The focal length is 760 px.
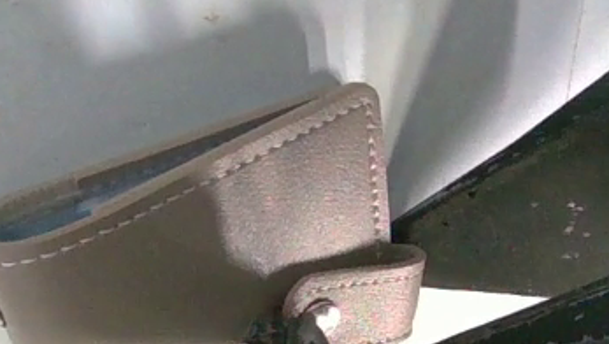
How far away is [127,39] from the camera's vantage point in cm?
12.4

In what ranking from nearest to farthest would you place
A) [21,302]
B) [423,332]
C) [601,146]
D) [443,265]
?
[21,302], [601,146], [443,265], [423,332]

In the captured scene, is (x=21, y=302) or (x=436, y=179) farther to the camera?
(x=436, y=179)

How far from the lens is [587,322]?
0.351 ft

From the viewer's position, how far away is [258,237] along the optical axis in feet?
0.459

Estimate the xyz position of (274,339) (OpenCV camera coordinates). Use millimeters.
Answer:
(-5, 29, 126)

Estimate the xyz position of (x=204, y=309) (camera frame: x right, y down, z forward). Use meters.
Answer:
(-0.019, 0.026, 0.139)

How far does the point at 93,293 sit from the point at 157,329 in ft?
0.049

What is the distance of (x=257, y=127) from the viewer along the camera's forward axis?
144 millimetres

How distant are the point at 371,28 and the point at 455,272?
5.9 cm

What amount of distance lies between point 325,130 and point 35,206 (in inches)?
2.06

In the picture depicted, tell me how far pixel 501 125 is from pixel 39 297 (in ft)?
0.381

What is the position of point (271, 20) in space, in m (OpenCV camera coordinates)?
(-0.006, -0.027, 0.138)

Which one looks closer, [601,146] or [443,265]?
[601,146]

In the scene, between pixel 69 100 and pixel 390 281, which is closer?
pixel 69 100

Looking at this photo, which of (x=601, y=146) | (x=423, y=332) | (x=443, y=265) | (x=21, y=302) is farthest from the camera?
(x=423, y=332)

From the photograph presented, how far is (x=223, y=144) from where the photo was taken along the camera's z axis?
5.25 inches

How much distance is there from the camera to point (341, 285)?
0.500ft

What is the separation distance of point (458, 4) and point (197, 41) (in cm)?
6.0

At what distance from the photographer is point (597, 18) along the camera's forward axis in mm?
189

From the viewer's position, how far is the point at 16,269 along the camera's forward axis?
118 millimetres

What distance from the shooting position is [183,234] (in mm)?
130

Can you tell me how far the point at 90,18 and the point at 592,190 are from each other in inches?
3.98
